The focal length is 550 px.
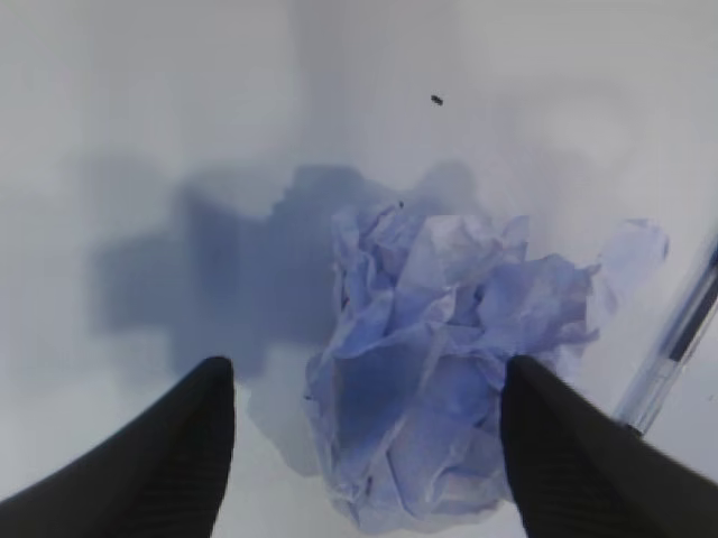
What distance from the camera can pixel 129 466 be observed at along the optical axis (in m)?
0.077

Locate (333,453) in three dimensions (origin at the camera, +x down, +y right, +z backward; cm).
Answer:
(4.7, -0.6, -12.9)

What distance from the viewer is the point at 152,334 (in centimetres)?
15.3

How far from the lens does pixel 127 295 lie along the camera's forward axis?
0.150m

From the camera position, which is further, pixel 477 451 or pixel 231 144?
pixel 231 144

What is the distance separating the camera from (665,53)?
21.2cm

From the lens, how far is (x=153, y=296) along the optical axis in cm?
15.2

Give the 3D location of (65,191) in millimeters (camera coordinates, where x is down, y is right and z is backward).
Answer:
(-15, -76, -144)

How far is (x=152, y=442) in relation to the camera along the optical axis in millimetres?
84

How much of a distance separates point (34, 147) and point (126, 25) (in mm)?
40

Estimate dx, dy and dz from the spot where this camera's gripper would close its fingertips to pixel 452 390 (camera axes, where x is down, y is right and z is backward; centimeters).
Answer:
(0.4, 2.1, -1.9)

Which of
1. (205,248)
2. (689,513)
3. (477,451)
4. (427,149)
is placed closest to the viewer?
(689,513)

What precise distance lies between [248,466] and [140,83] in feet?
0.370

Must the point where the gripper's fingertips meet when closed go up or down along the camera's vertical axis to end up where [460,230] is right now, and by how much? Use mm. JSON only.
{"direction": "up", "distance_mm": 37}

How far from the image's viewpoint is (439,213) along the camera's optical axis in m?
0.181

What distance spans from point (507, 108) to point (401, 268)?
3.35 inches

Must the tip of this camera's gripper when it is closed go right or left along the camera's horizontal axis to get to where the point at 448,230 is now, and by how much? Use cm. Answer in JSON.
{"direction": "right", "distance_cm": 2.0}

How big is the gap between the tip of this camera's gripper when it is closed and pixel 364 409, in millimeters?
9

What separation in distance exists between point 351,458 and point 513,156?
11.6 centimetres

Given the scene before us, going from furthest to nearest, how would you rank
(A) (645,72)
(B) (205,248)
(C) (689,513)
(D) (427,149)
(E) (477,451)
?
(A) (645,72) > (D) (427,149) > (B) (205,248) > (E) (477,451) > (C) (689,513)

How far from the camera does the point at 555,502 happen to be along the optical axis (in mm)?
92

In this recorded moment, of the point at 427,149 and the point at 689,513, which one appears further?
the point at 427,149

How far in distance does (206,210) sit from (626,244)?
112 mm

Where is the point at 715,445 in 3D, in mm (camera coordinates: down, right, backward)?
(81, 148, -231)

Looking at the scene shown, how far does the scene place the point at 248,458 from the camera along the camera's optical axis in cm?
16.3

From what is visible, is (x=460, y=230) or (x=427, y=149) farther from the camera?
(x=427, y=149)

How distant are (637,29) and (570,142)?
0.172 ft
